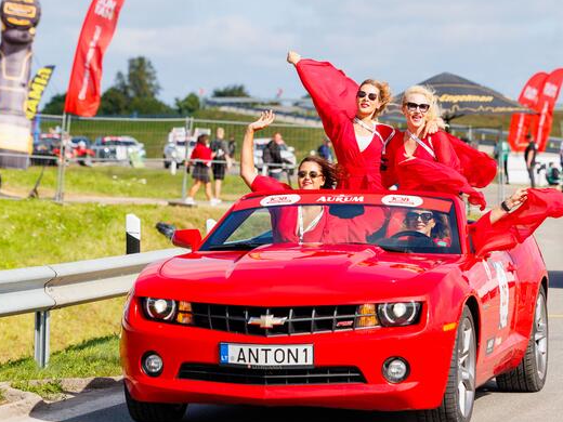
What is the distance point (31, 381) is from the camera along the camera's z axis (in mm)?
9785

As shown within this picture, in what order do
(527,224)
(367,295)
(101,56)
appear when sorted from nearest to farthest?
1. (367,295)
2. (527,224)
3. (101,56)

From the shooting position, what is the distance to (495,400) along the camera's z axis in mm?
9702

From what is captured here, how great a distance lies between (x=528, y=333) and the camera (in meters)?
9.93

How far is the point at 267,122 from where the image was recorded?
420 inches

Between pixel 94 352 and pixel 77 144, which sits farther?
pixel 77 144

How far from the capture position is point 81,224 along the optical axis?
27234mm

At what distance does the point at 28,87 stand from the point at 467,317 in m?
30.0

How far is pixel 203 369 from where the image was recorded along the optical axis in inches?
310

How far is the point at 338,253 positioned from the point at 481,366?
1021 millimetres

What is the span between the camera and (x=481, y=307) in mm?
8498

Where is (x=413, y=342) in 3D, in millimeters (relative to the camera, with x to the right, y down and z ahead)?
(632, 632, 7728)

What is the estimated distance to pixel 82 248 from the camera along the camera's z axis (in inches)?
1001

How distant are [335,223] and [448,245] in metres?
0.65

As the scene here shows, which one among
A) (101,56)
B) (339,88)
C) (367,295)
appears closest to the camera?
(367,295)

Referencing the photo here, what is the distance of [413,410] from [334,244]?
1.00 m

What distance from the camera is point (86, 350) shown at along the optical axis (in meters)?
12.5

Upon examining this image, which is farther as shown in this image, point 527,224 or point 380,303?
point 527,224

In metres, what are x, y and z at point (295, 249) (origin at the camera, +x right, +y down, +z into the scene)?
(0.07, 0.20, 8.57)

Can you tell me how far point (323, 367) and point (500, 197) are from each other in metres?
31.4

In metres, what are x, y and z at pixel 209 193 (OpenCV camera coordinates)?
(-1.48, -0.37, 33.11)

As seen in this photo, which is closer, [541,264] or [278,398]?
[278,398]

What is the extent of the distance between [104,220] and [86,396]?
711 inches
